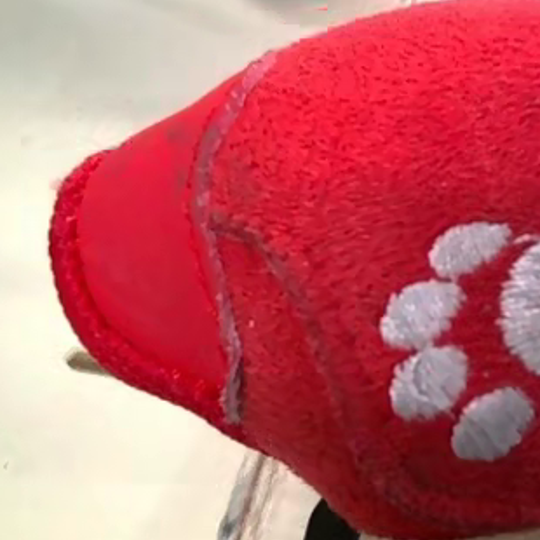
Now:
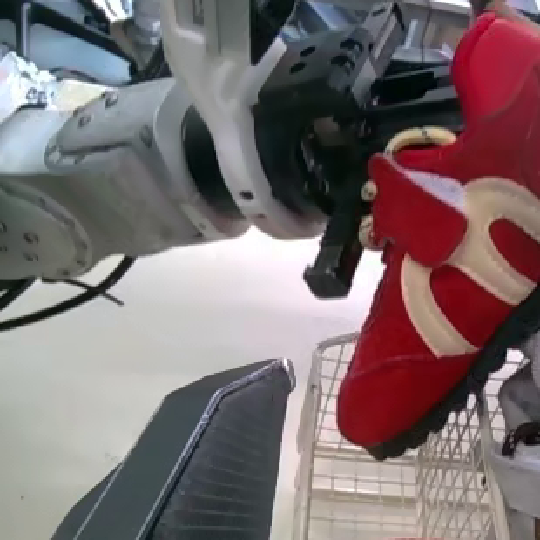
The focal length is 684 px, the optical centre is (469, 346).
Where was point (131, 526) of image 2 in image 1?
on the gripper
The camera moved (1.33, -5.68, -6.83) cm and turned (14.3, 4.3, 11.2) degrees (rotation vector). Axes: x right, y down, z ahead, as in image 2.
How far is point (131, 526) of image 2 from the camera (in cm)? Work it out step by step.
Same point in image 1: it moves with the camera, so can't triangulate
Estimated depth: about 6.2 cm
